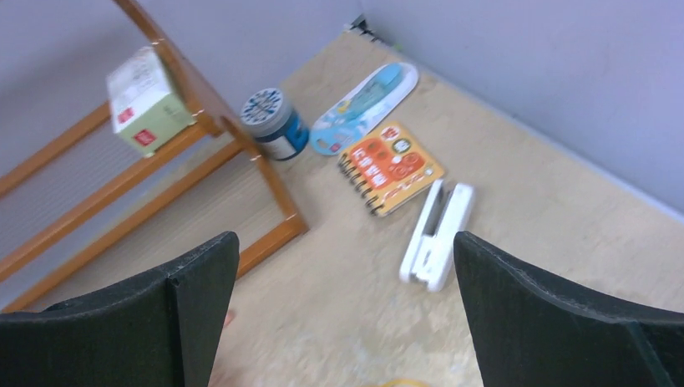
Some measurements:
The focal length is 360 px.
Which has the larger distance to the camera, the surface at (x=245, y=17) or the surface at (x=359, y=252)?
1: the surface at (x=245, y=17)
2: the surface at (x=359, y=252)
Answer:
1
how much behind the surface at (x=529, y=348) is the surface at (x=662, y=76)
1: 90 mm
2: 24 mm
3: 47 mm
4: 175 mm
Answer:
4
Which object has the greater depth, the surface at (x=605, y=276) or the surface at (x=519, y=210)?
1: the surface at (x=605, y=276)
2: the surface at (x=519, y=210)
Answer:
2
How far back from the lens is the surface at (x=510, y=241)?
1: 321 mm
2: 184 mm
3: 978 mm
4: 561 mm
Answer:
1
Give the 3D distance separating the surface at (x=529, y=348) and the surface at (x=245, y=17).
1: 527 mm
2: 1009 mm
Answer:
1
